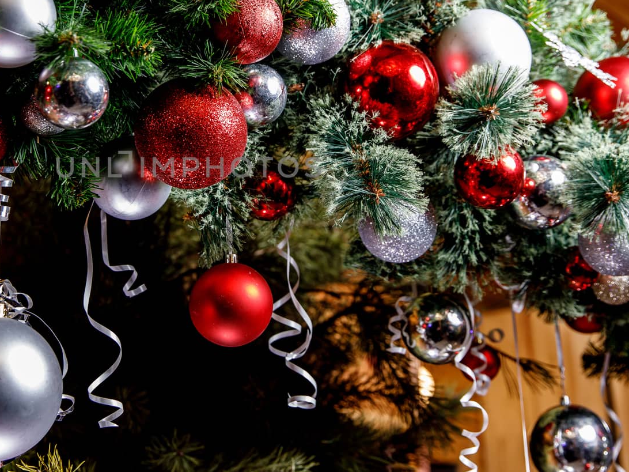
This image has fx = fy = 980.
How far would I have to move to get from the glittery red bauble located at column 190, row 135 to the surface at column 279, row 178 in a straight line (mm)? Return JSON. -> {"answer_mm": 161}
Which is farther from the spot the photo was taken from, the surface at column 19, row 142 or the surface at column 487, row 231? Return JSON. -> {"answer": "surface at column 487, row 231"}
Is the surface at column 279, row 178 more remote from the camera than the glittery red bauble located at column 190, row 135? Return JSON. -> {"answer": true}
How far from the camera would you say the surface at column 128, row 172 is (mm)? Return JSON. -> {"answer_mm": 713}
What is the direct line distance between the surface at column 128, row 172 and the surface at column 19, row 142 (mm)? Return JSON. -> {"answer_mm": 83}
